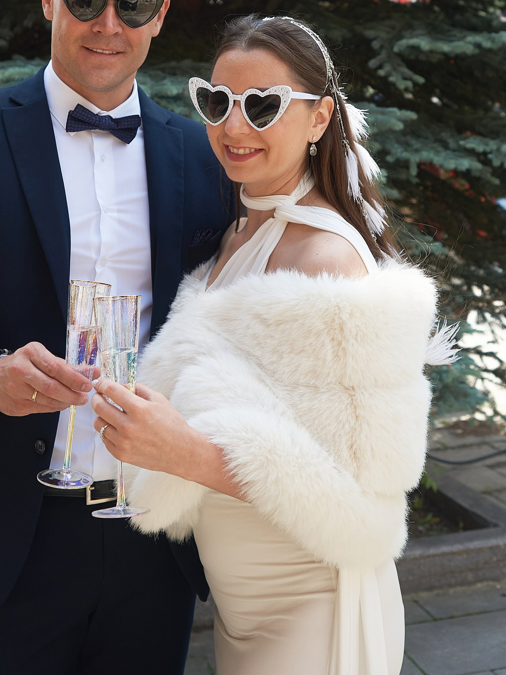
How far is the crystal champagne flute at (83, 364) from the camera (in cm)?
107.1
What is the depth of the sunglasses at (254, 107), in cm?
116.6
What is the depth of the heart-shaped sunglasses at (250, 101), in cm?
116.6
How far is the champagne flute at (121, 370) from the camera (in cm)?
102.1
